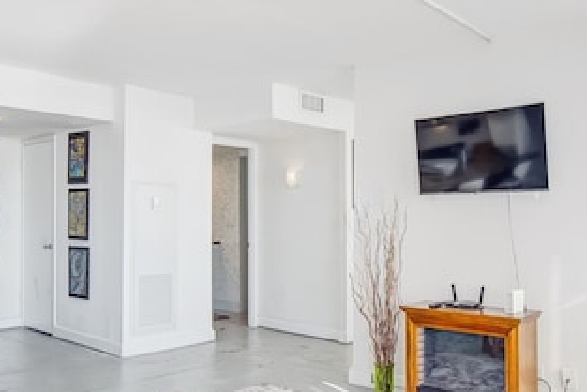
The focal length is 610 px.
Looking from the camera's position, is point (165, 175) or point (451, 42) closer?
point (451, 42)

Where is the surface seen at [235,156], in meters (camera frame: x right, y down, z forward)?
(-0.80, -0.55, 8.51)

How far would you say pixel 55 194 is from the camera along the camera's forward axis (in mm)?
6724

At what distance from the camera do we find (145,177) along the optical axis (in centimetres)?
587

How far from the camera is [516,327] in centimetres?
351

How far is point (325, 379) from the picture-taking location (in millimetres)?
4818

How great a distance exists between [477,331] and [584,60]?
1.80 meters

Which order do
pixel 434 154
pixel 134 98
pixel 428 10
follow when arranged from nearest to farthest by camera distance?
pixel 428 10 < pixel 434 154 < pixel 134 98

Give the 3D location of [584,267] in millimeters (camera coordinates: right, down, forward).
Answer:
(1796, 440, 3656)

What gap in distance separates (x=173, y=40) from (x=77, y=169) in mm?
2564

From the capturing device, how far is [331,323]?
21.2 ft

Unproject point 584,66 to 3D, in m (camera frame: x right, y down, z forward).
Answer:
(1.80, -0.80, 3.69)

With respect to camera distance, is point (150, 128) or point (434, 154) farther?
point (150, 128)

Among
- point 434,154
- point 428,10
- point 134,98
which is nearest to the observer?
point 428,10

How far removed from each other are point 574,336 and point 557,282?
0.34 metres

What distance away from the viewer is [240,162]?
821cm

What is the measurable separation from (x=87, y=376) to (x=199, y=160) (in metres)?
2.41

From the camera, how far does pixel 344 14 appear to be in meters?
3.70

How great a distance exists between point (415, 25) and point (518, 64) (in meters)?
0.76

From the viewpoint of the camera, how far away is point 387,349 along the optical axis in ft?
14.2

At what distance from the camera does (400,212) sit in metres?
4.55

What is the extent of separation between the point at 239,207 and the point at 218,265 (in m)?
1.02

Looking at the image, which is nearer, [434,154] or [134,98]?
[434,154]
